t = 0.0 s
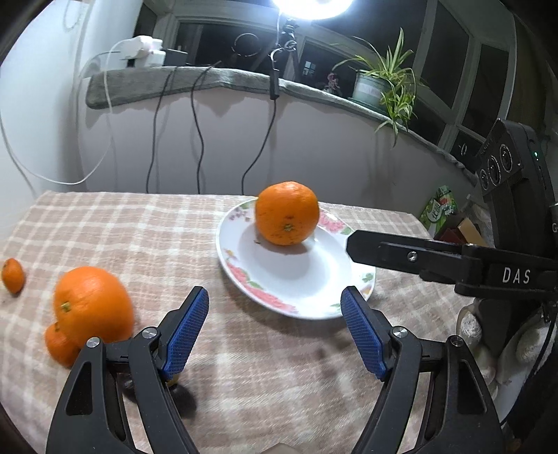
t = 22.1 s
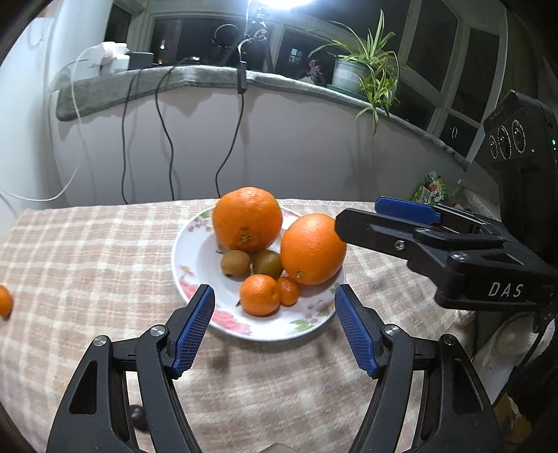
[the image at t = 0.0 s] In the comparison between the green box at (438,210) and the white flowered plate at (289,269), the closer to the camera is the white flowered plate.
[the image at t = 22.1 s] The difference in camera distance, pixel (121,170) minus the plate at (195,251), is 6.6 inches.
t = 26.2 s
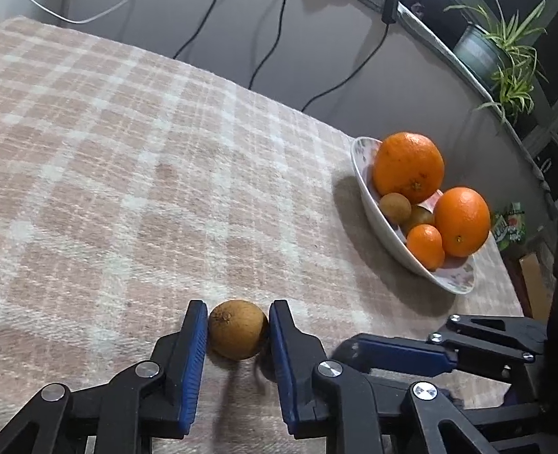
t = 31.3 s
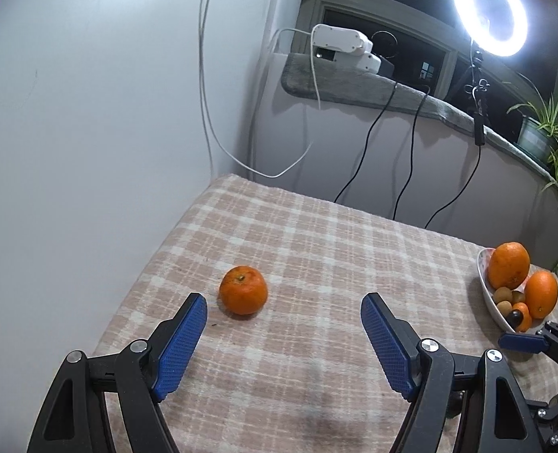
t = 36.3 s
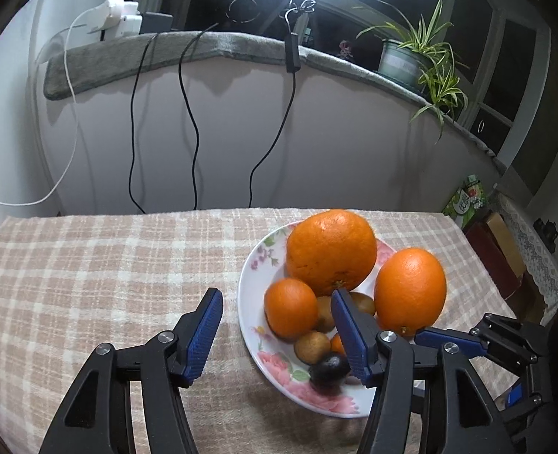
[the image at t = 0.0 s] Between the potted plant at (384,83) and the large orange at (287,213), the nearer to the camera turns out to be the large orange.
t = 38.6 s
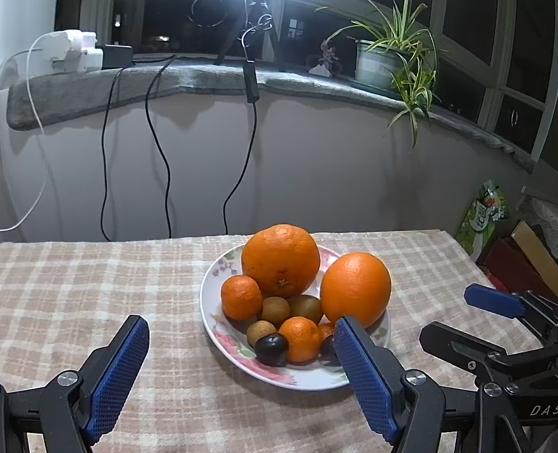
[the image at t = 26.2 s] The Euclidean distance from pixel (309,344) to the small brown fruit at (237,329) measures 1.5 inches.
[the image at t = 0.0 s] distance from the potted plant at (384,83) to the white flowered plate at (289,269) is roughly 22.4 inches
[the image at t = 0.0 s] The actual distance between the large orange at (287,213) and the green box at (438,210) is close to 31.5 inches.
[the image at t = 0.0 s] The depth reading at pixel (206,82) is 12.9 inches.
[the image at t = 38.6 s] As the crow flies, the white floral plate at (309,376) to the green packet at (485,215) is 32.3 inches.
